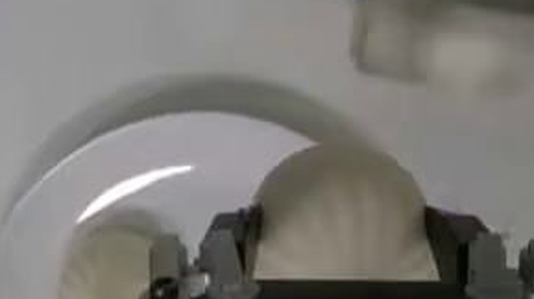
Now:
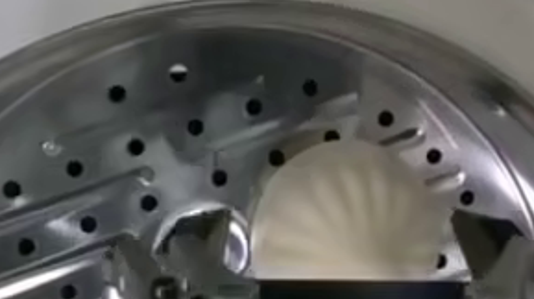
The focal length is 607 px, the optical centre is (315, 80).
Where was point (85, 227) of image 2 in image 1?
out of view
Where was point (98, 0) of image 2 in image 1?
out of view
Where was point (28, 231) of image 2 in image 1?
out of view
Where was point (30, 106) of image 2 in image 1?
out of view
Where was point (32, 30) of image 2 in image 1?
out of view
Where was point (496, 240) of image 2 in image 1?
on the gripper
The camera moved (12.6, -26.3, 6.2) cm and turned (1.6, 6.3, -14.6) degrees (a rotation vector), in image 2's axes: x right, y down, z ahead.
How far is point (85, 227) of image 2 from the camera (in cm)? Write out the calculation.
Same point in image 1: out of view, so can't triangulate
Depth by eye: about 24.0 cm
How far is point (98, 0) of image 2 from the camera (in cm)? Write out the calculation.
Same point in image 1: out of view, so can't triangulate
Depth by eye: about 37.6 cm
